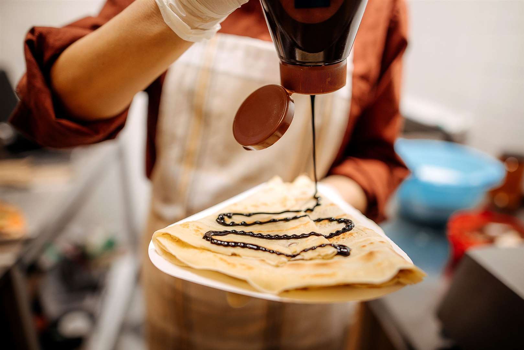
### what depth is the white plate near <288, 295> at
34.9 centimeters

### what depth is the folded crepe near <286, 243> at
40.3 centimeters

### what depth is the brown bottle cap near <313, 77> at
32.6 centimeters

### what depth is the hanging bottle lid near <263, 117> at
34.3 centimeters

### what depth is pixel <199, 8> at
34.4 centimeters

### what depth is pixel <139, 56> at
37.1 centimeters

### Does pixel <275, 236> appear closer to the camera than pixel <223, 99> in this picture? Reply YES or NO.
YES

